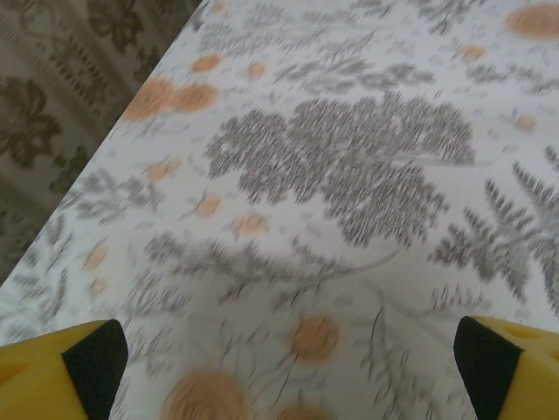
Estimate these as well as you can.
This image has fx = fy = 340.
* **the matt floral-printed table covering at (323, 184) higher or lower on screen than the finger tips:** higher
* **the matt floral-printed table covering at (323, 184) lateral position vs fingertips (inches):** 0.8 right
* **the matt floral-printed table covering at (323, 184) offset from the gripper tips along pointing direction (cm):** 10.6
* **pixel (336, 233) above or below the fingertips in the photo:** above
